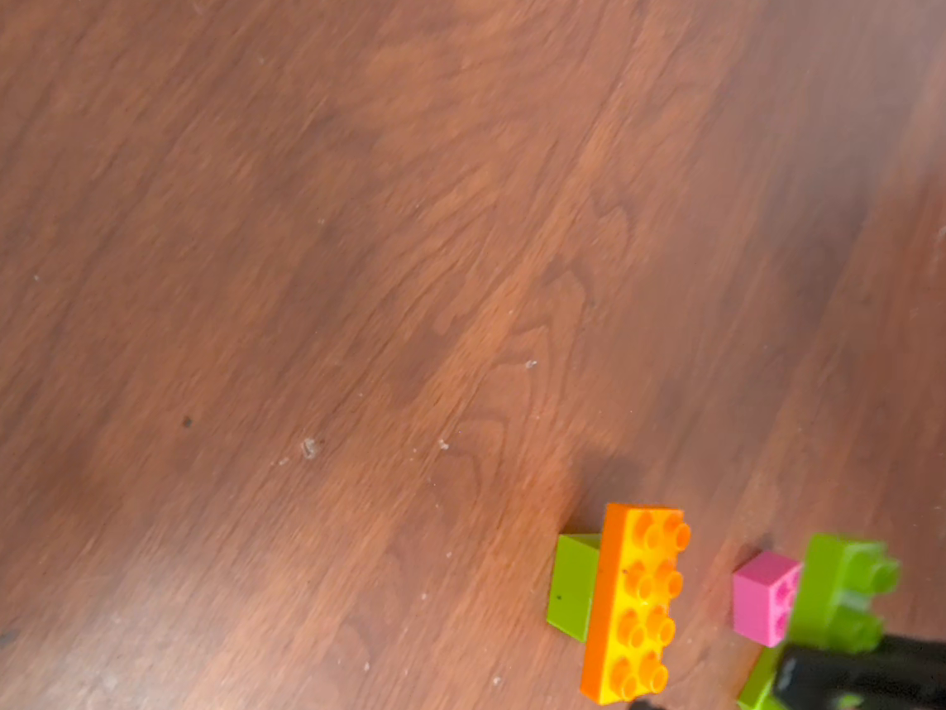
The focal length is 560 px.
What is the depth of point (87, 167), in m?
0.121
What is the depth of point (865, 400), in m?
0.335
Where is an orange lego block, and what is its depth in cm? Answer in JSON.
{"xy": [644, 542], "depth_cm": 18.4}
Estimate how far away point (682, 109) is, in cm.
22.1
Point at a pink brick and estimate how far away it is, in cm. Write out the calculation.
Pixel: (771, 577)
Endpoints: (748, 638), (775, 553)
Size in the image = √((775 - 748)² + (638 - 553)²) = 89 px
True size ≈ 4.2 cm
Depth = focal length × true size / size in the image = 560 × 4.2 / 89 = 26.4 cm
